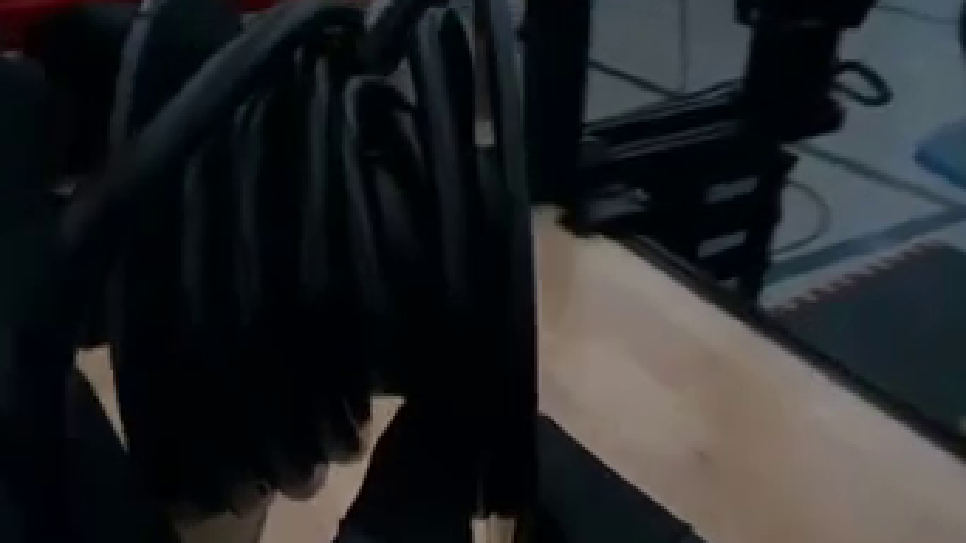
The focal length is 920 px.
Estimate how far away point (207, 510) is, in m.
0.10
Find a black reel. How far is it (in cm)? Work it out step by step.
Location: (323, 278)
Endpoints: (125, 238), (529, 238)
Span in the image = 529 − 125 = 404 px
Physical span ≈ 4.2 cm
Distance from the camera = focal length × physical span ÷ span in the image = 920 × 4.2 ÷ 404 = 9.6 cm
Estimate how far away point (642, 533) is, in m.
0.07
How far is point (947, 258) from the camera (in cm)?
213.2
